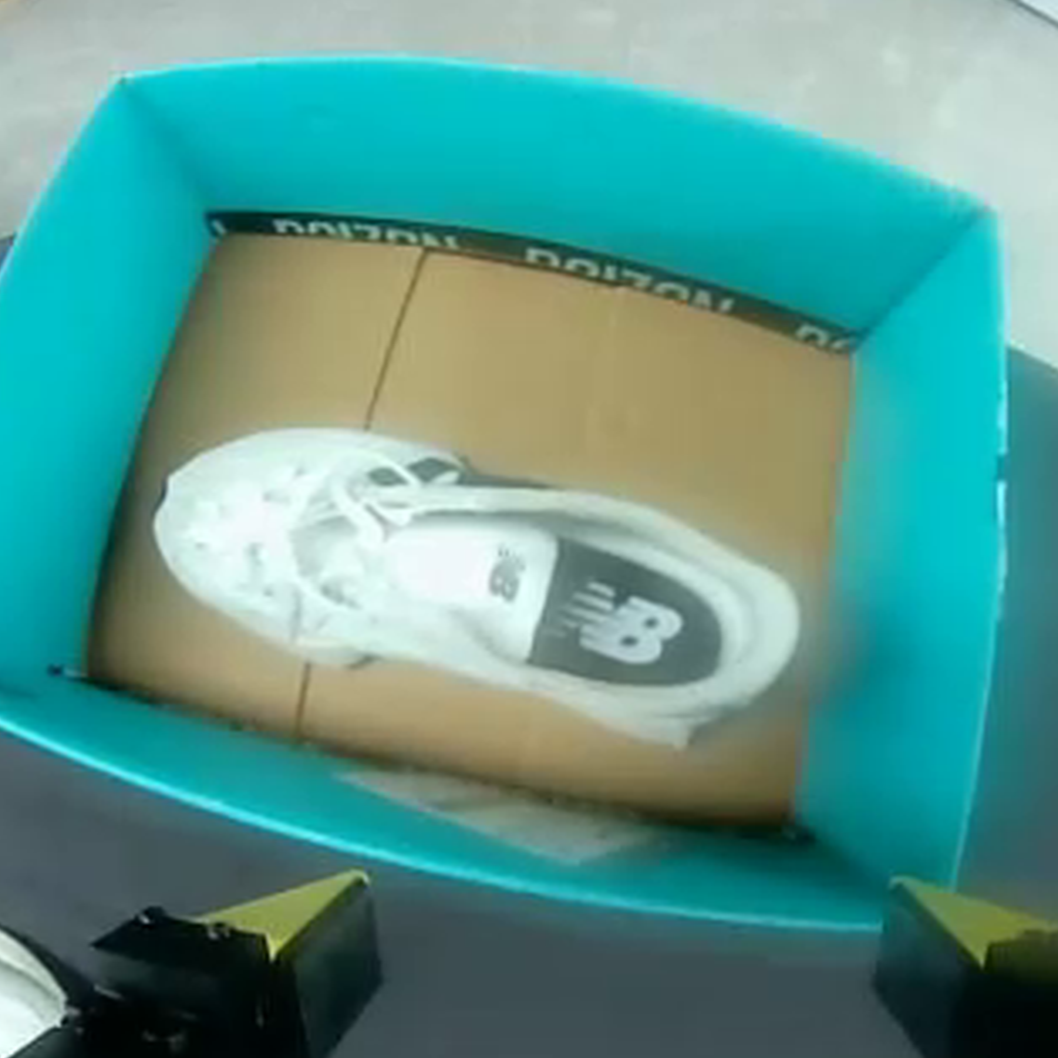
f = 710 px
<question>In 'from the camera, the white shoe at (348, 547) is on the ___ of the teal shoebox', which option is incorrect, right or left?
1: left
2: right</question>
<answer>2</answer>
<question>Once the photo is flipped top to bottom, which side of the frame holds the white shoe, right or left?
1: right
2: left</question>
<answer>2</answer>
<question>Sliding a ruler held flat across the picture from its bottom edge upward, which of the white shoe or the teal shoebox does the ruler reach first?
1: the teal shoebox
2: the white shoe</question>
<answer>2</answer>
